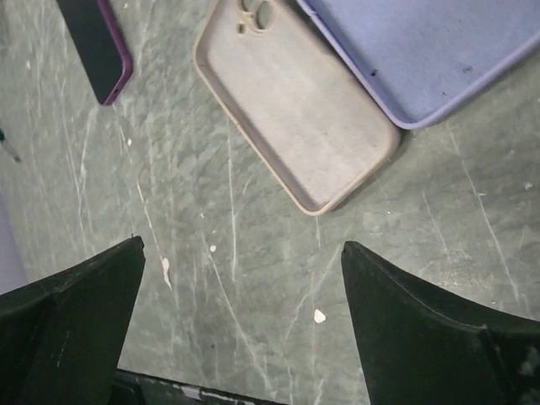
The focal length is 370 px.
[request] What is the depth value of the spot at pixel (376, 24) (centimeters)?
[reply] around 18.2 centimeters
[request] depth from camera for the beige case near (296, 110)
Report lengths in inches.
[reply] around 8.8 inches
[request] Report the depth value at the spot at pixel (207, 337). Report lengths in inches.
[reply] around 13.3 inches
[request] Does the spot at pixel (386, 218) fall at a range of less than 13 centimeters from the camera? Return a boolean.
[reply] false
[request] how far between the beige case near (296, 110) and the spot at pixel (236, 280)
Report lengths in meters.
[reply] around 0.145 meters
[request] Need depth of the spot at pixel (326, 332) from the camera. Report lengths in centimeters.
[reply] around 24.7 centimeters
